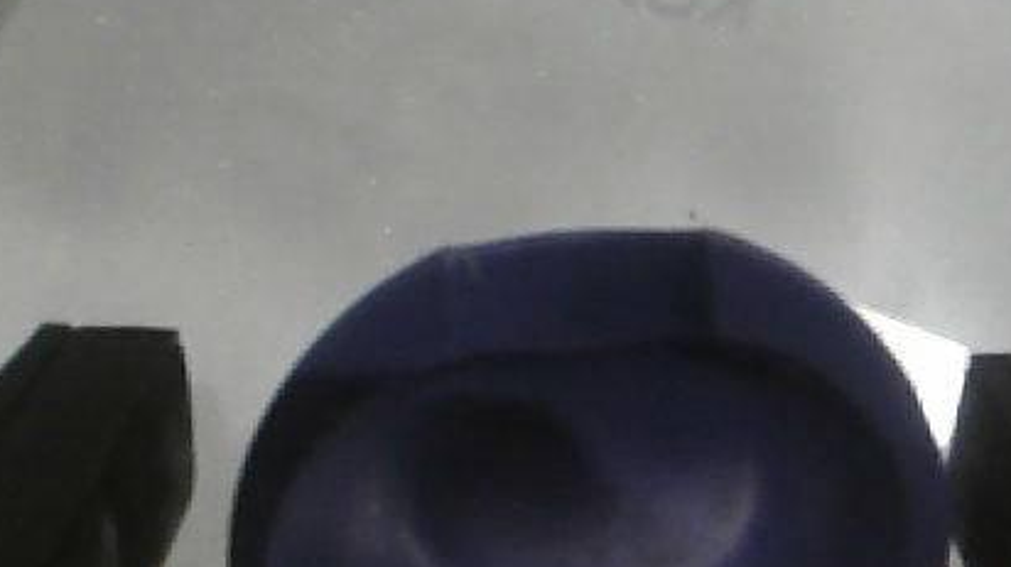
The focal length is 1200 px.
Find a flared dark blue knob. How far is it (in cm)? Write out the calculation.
Position in the image: (599, 526)
Edges: (234, 511), (948, 511)
Span in pixels = 948 - 234 = 714 px
Real span ≈ 6.0 cm
Depth = focal length · real span / span in pixels = 1200 · 6.0 / 714 = 10.1 cm
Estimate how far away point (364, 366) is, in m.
0.10
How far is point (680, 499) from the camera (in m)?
0.11
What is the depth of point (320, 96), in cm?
15.2
